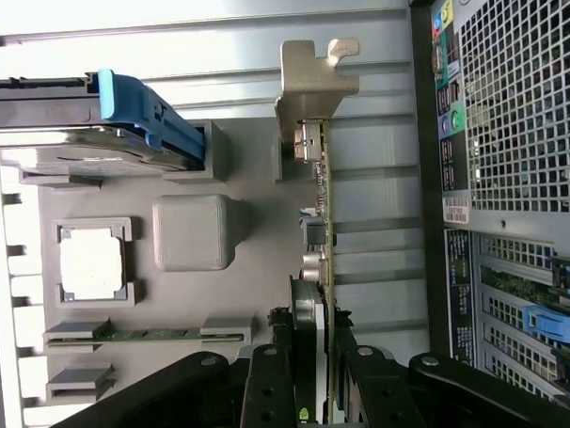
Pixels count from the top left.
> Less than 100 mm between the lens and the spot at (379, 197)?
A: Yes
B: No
B: No
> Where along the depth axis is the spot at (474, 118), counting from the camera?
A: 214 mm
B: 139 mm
A: 214 mm
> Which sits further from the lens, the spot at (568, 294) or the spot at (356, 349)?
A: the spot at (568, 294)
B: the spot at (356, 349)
A: the spot at (568, 294)
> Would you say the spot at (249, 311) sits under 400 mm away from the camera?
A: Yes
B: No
A: Yes
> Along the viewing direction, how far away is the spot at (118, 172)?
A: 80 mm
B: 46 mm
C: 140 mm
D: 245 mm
D: 245 mm
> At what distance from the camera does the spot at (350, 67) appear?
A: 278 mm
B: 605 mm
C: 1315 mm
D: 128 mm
A: 278 mm
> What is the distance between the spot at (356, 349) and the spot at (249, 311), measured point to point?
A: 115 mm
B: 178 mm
B: 178 mm
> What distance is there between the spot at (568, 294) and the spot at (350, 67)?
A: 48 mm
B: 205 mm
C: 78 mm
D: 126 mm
B: 205 mm
